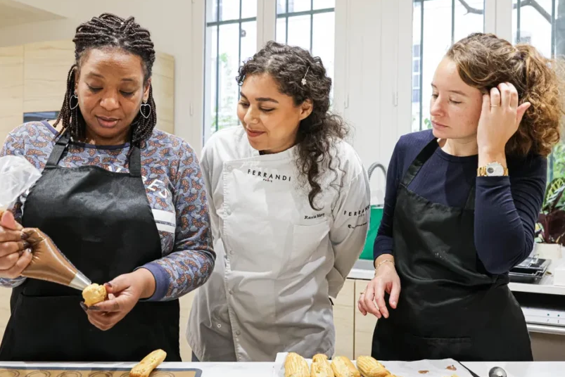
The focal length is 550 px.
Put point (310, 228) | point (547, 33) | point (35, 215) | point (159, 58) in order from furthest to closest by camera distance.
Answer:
point (159, 58)
point (547, 33)
point (310, 228)
point (35, 215)

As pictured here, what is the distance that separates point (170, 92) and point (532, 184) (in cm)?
299

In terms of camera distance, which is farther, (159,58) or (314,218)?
(159,58)

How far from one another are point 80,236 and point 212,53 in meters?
2.91

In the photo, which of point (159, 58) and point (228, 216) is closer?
point (228, 216)

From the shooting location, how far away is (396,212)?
150 centimetres

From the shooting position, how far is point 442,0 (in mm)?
3368

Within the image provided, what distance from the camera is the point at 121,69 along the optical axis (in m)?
1.27

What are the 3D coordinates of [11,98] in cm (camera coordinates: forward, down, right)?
(366, -61, -183)

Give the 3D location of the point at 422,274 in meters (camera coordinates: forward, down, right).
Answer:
(1.41, 0.22, 0.35)

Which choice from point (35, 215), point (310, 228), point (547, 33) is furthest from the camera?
point (547, 33)

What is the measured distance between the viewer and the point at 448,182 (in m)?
1.42

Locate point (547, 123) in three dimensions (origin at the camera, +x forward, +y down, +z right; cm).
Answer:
(134, -16, 63)

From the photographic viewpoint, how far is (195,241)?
1.33m

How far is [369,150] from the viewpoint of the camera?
3504 mm

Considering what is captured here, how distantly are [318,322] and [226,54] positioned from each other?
271 centimetres

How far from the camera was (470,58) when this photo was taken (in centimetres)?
134

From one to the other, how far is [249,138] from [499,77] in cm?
68

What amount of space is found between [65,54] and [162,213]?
2661 mm

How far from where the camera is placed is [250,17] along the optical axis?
386 cm

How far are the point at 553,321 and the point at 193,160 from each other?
6.10 feet

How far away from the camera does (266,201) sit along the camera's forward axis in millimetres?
1662

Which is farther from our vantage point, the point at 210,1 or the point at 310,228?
the point at 210,1
